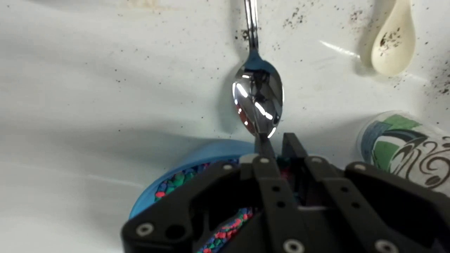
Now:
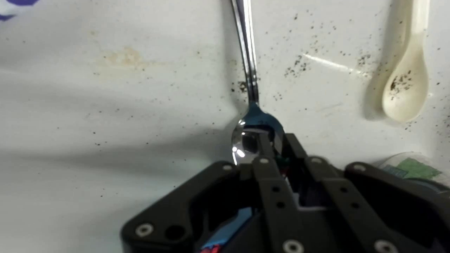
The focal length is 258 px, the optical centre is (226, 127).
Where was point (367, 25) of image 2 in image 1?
out of view
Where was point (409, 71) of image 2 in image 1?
[398, 29]
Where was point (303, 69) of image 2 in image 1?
[300, 21]
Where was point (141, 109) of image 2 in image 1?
[156, 51]
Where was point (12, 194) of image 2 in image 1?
[45, 122]
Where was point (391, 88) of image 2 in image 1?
[381, 44]
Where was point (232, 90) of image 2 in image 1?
[236, 37]
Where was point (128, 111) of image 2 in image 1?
[145, 51]
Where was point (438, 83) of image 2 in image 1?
[426, 43]
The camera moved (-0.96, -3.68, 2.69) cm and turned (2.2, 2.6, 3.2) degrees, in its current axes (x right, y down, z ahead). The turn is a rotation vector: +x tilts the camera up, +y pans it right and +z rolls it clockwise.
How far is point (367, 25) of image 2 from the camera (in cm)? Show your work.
Match in image 1: out of view, so can't triangulate
Depth: about 16.9 cm
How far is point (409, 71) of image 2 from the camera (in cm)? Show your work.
Match in image 1: (398, 29)
Lens distortion: small
Without the rotation = (398, 29) rotated by (-2.2, -2.6, -3.2) degrees = (374, 34)
Shift in y = 34 - 71 = -37 px
Pixels from centre = 34 - 127 = -93 px
Depth = (focal length * move down - pixels from centre * move ahead) / shift = (258 * (-3.68) - (-93) * 2.69) / (-37) = (-949.44 - (-250.17)) / (-37) = -699.27 / (-37) = 18.9 cm
